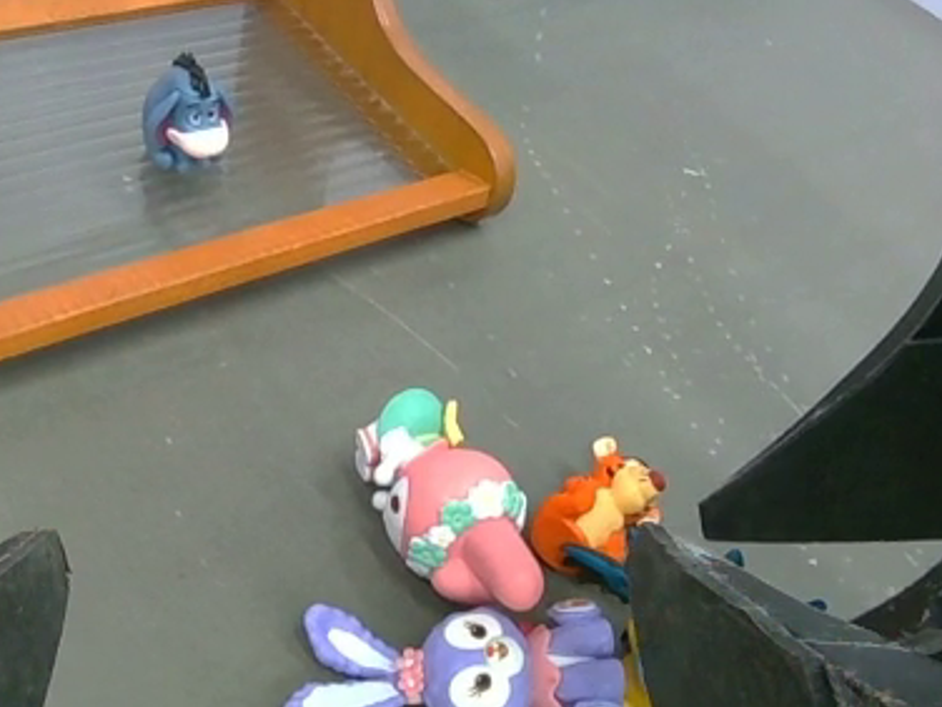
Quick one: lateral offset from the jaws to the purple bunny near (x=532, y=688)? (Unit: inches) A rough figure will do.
Around 2 inches right.
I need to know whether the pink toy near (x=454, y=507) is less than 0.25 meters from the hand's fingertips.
Yes
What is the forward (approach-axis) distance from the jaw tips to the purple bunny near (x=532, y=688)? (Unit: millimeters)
Approximately 35 millimeters.
